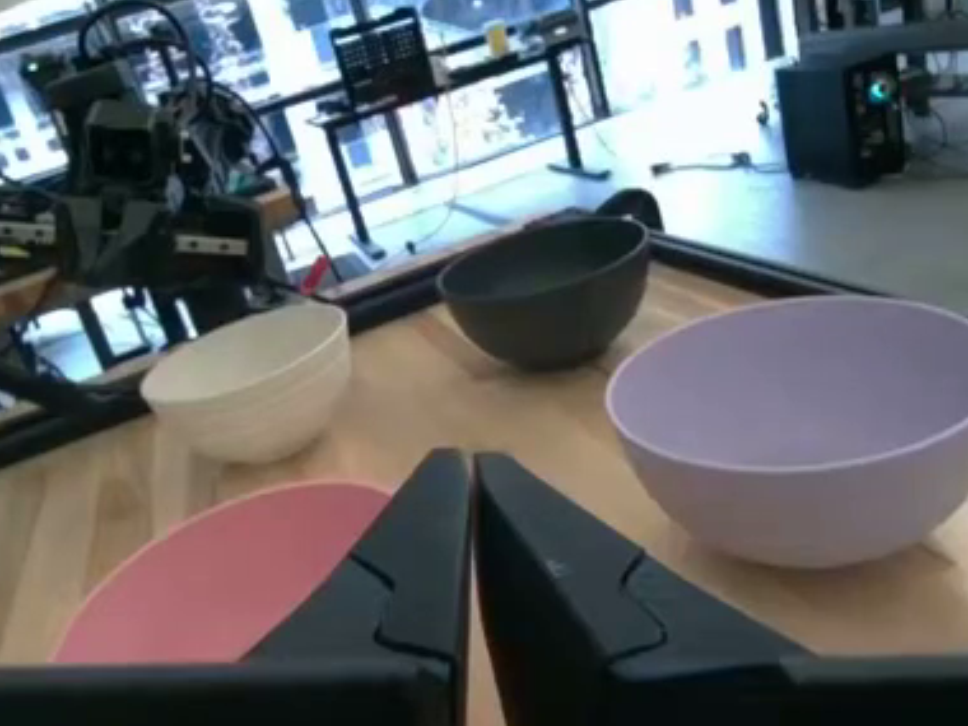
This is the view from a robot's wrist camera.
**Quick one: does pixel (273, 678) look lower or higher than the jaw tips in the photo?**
lower

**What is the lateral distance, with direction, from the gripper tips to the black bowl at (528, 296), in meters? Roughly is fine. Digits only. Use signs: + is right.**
+0.06

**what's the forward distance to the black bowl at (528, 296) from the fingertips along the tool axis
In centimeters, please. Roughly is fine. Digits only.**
41

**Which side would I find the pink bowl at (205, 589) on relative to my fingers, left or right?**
left

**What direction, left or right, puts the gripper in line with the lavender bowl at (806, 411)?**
right

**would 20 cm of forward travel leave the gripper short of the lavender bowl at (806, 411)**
yes

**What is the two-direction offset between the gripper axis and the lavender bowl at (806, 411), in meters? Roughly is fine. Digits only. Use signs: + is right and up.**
[+0.18, -0.12]

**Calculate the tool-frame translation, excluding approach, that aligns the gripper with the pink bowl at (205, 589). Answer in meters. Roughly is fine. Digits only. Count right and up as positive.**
[-0.11, -0.18]

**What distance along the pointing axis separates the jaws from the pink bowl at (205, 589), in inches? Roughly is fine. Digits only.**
9

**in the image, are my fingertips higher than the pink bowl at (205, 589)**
yes

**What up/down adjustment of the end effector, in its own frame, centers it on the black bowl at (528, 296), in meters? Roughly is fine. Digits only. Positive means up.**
-0.10

